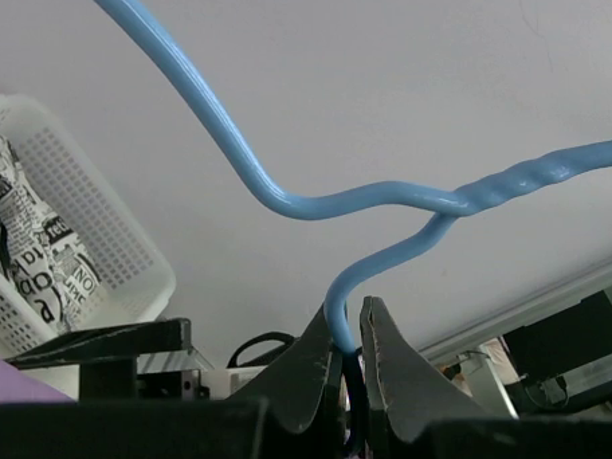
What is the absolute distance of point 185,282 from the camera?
89.6 centimetres

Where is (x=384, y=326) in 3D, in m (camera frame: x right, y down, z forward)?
(0.017, 0.021, 0.112)

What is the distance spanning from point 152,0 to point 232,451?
2.463 ft

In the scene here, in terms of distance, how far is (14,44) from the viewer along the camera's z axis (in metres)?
0.75

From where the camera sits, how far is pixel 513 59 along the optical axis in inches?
26.37

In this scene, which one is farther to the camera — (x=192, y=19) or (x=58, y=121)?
(x=58, y=121)

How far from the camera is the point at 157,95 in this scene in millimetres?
756

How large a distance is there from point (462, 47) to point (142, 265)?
56.7cm

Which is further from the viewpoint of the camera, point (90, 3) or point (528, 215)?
point (528, 215)

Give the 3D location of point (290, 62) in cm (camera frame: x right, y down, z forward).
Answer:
(-2.0, -22.2, 70.5)

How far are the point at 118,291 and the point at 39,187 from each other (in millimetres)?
189

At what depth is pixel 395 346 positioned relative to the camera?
10.0 centimetres

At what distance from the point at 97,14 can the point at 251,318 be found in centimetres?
51.6

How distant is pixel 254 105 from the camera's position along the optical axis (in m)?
0.74

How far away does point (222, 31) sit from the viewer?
27.45 inches

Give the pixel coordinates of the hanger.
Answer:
(537, 169)

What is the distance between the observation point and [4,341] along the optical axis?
0.66 m

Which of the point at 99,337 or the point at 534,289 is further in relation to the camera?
the point at 534,289
